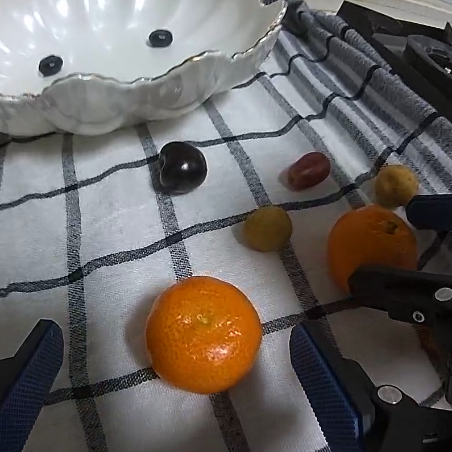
If rows were numbered upward starting from the bottom edge, which of the dark plum or the orange at pixel column 203, row 341 would be in a higher-numbered row?
[1] the orange
[2] the dark plum
2
Which half of the photo should I crop off to keep the part of the white scalloped bowl at pixel column 21, row 21, right or left?
[1] right
[2] left
1
